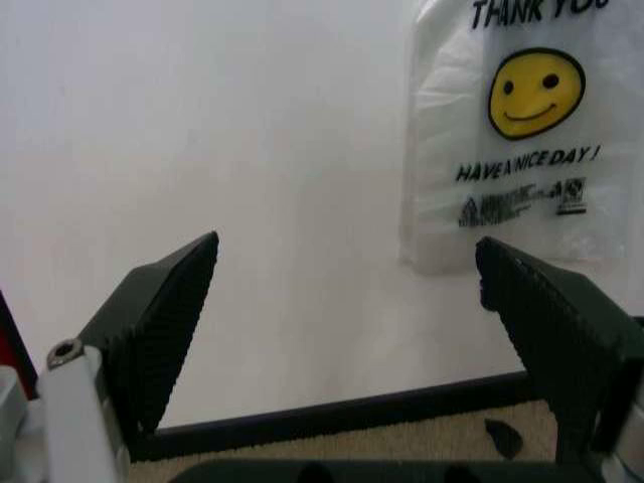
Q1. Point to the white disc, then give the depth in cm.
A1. I don't see any white disc in this image.

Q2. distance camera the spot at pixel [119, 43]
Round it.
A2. 41 centimetres.

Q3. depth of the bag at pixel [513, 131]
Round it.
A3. 44 centimetres.

